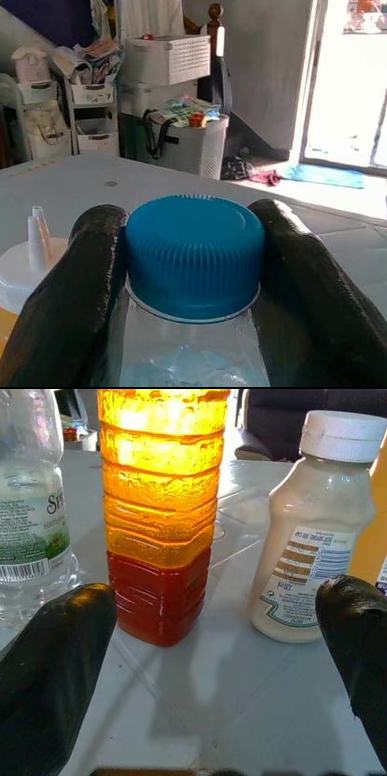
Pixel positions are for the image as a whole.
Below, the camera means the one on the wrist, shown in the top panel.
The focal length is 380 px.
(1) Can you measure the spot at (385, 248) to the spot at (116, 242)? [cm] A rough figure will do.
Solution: 47
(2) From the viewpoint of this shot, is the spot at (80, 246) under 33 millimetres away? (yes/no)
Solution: no
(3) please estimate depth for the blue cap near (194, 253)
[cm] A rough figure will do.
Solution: 7
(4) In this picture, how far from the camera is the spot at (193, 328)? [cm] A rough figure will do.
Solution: 8
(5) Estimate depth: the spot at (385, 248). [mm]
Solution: 475
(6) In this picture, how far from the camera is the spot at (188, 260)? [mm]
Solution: 72
